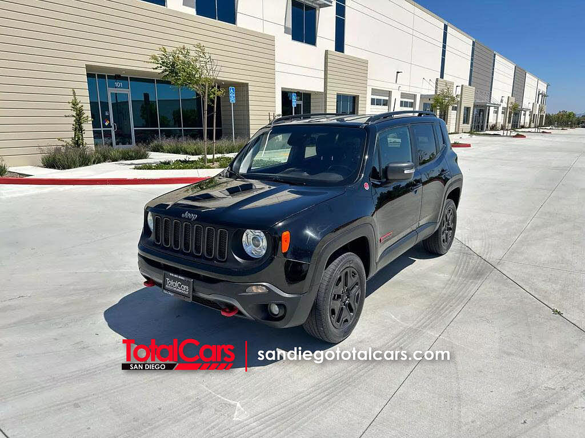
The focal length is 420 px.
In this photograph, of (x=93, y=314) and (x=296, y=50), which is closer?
(x=93, y=314)

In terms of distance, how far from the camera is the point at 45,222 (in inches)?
294

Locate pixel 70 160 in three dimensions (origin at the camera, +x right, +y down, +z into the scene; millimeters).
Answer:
(-7372, -1945, 13836)

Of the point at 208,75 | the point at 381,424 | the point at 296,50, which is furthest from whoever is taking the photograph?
the point at 296,50

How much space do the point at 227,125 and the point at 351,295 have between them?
22279 mm

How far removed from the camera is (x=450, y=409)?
8.98ft

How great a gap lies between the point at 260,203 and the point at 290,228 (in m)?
0.43

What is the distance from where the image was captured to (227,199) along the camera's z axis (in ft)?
11.1

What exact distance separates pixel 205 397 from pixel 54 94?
15.8 metres

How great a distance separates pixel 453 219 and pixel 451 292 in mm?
1602

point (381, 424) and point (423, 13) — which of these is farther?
point (423, 13)

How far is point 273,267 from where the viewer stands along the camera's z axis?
2902 mm

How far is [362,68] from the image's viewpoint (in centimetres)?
3177

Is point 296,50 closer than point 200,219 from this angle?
No

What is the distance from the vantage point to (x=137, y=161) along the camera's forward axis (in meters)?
15.9

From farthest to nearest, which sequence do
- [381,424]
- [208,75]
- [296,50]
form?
1. [296,50]
2. [208,75]
3. [381,424]

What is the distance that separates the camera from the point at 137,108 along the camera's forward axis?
1995cm

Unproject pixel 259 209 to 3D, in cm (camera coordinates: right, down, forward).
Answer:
(-25, -7, 311)

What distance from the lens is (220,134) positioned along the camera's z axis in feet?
81.2

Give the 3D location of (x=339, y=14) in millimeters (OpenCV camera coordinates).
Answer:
(3246, -14104, 28688)

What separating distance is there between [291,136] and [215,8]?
1936cm

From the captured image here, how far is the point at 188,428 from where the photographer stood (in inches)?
102

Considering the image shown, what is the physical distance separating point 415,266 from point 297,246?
2.86 m
